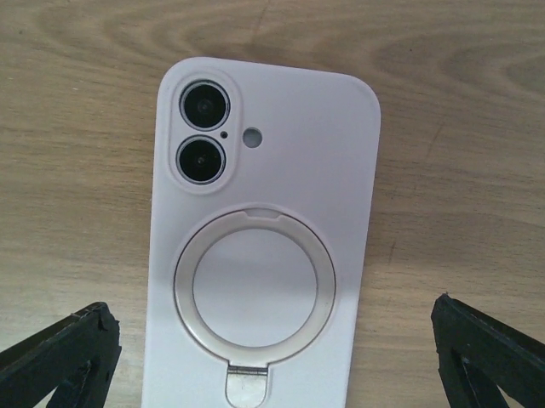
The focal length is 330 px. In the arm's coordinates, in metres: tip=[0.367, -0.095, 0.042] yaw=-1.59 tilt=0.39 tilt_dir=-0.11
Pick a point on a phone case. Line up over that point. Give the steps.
Phone case: at (258, 248)
Spot straight below the gripper: (273, 293)
Offset right in the picture: about -0.004 m
Offset up in the picture: about 0.017 m
Picture right, in the arm's axes = (cos(yaw), sin(yaw)) = (cos(-1.59), sin(-1.59)) = (-0.019, -1.000)
Picture up, in the arm's axes = (-sin(yaw), cos(yaw)) = (1.000, -0.019)
Move = offset right * picture right + offset up * picture up = -0.004 * (-0.019, -1.000) + 0.017 * (1.000, -0.019) = (0.017, 0.004) m
Goal = tip + move = (0.367, -0.095) + (0.017, 0.004) = (0.384, -0.091) m
Length of the move = sqrt(0.017^2 + 0.004^2) = 0.017 m
Lined up to begin with (within 0.02 m)? 0.017 < 0.02, so yes
